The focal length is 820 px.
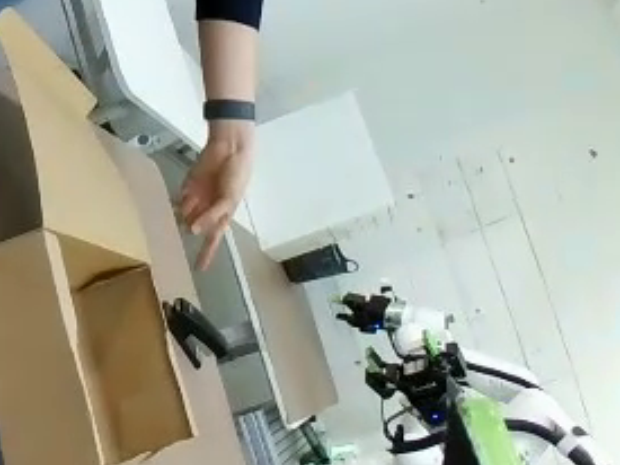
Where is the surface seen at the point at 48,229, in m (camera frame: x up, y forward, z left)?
(0.001, 0.572, 0.189)

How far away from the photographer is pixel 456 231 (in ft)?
11.338

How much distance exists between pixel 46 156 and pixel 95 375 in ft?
0.866

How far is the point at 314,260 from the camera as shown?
2780mm

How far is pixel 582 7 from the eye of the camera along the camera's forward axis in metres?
3.502

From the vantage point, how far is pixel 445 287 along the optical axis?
3445 millimetres

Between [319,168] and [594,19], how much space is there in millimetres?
1836

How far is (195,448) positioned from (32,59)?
21.93 inches

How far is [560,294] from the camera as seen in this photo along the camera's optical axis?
3.397 meters

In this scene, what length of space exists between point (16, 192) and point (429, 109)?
293.0cm

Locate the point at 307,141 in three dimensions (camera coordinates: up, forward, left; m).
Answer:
(0.269, 2.417, 0.004)

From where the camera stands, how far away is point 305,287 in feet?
10.077

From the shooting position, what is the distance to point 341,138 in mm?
2403

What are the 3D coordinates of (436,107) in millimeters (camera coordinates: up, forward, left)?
(534, 3512, -557)

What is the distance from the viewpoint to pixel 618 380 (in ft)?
10.950

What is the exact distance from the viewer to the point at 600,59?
347.2 centimetres
